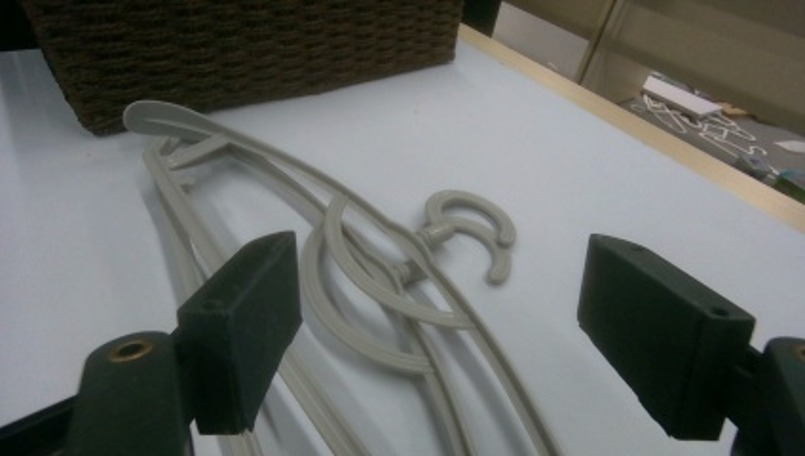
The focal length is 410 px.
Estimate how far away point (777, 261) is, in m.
0.304
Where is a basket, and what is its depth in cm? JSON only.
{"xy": [205, 54], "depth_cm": 32.8}
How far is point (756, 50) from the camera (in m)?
1.278
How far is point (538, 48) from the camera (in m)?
2.265
